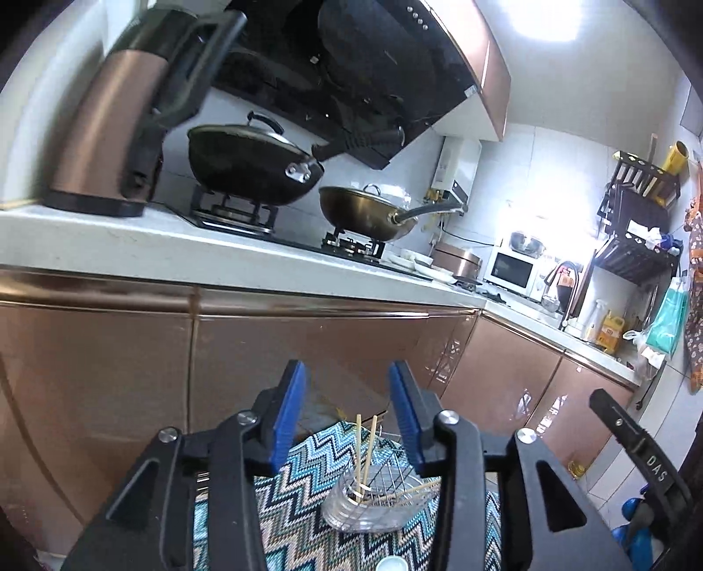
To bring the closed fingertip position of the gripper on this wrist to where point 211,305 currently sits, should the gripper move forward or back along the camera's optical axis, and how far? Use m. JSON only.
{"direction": "forward", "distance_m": 0.131}

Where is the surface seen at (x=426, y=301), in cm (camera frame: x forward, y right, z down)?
(61.9, 18.6, 1.5)

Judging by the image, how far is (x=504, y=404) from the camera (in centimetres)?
100.8

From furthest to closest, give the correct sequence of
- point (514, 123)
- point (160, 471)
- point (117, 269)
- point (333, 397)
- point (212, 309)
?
point (514, 123) > point (333, 397) > point (212, 309) > point (117, 269) > point (160, 471)

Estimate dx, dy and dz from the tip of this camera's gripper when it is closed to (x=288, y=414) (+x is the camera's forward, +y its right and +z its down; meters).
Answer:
(-0.042, -0.021, 0.008)

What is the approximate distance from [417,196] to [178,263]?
1445 millimetres

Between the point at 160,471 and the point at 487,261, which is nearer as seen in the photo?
the point at 160,471

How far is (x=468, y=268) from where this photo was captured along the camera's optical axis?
1.459 metres

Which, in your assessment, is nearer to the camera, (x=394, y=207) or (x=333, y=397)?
(x=333, y=397)

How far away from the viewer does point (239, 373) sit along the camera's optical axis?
32.1 centimetres

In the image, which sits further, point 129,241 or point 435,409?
point 129,241

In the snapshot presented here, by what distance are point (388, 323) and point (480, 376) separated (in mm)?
837

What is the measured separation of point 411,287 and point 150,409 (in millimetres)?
499

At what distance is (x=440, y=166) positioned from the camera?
1.417 metres

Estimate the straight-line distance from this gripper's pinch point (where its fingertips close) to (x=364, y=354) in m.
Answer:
0.397

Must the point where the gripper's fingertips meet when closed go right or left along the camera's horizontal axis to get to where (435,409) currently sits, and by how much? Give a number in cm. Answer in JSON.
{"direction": "right", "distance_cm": 3.1}

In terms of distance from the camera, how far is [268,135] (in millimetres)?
391

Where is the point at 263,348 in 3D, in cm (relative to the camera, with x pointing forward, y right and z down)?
(33.6, -11.0, 6.9)

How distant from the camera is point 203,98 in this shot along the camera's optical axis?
185 millimetres

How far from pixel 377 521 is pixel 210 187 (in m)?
0.650

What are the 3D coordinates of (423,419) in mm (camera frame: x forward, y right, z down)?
(80, 25, 41)

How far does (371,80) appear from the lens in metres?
0.612

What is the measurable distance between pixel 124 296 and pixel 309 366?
0.292 metres

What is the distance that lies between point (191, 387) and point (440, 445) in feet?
0.996

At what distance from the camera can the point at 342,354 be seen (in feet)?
1.533

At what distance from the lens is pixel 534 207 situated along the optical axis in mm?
1394

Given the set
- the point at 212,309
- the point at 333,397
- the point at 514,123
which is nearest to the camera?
the point at 212,309
